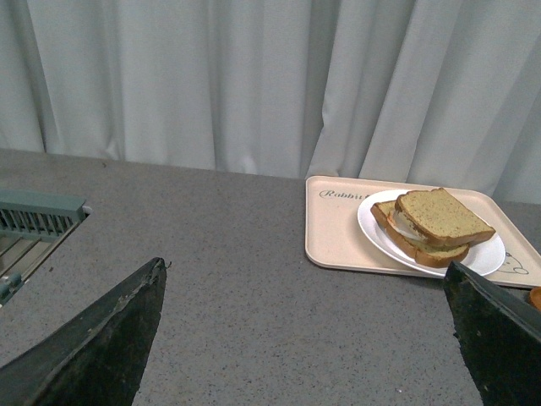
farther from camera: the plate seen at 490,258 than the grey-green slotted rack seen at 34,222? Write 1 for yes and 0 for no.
0
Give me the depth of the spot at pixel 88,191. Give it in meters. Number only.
0.637
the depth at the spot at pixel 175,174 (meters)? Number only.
0.711
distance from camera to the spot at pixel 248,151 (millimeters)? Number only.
703
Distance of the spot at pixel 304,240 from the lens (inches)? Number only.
21.6
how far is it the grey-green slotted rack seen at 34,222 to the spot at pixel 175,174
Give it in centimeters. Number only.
26.7
